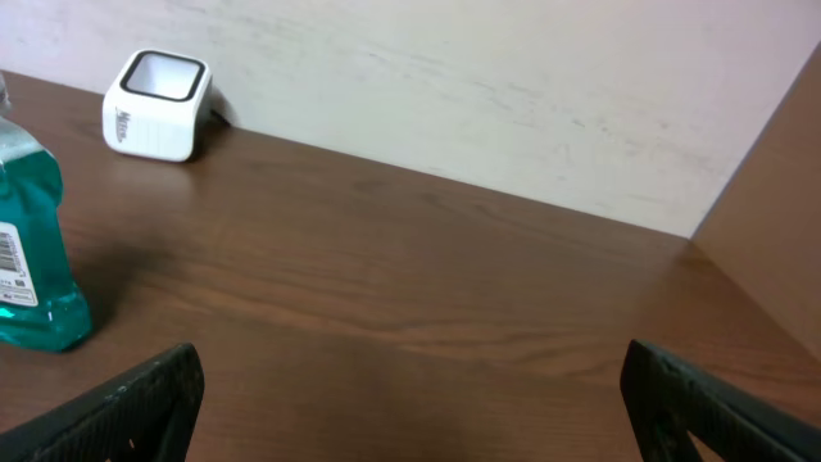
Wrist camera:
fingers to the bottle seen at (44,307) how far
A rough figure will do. Around 23 cm.
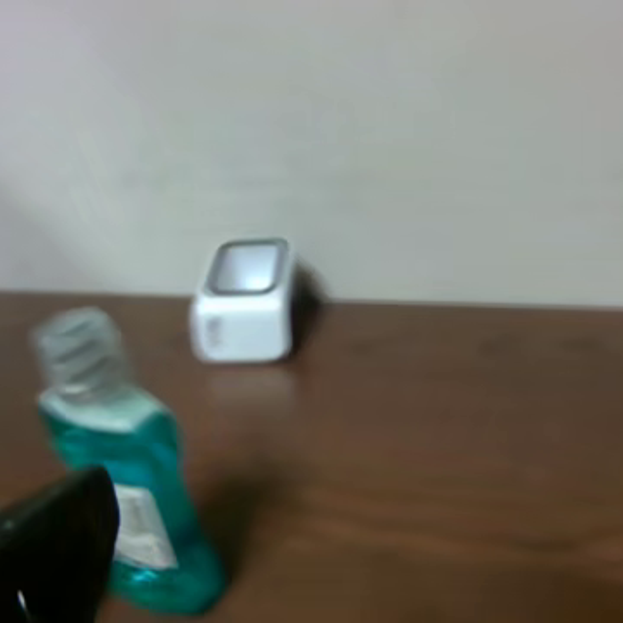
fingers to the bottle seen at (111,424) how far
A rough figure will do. Around 19 cm.
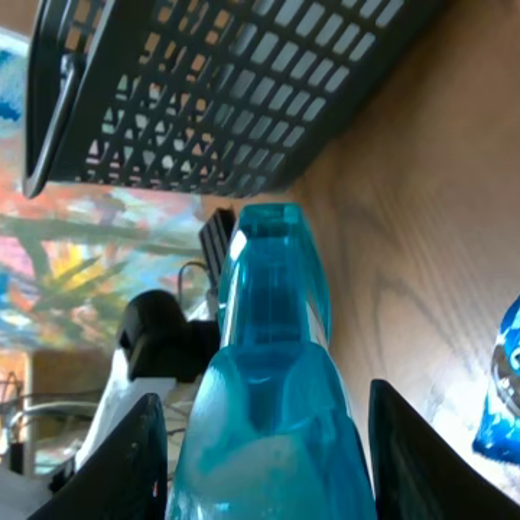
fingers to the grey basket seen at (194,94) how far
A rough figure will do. Around 35 cm.
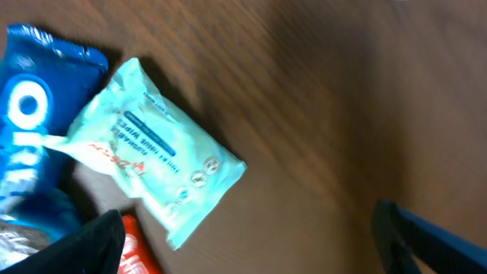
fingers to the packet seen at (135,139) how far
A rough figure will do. Around 11 cm.
